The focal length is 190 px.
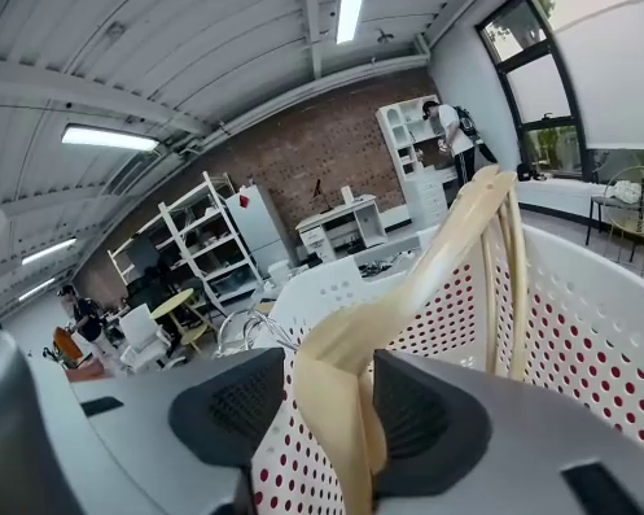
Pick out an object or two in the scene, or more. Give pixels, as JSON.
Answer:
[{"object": "basket wall", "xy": [603, 352]}]

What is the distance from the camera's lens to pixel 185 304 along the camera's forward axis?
2.144 m

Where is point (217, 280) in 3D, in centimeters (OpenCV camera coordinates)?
(-185.7, 41.1, 320.9)

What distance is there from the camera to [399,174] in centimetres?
293.8

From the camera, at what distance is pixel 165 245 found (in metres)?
3.206

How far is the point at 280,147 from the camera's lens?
302.0 cm

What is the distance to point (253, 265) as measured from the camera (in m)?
3.013

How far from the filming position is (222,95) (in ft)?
7.201

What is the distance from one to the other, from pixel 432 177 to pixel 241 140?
10.392 ft

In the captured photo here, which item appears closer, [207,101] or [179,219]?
[207,101]

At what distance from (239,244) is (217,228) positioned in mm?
966

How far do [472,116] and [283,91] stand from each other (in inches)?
123.65

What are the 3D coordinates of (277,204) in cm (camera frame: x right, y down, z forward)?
(-78.5, -94.3, 335.3)

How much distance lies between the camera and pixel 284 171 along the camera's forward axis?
3164mm

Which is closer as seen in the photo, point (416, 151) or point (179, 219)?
point (416, 151)

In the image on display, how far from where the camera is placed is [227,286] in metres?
3.210

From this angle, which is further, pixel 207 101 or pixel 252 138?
pixel 252 138

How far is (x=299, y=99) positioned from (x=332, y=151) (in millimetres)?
977
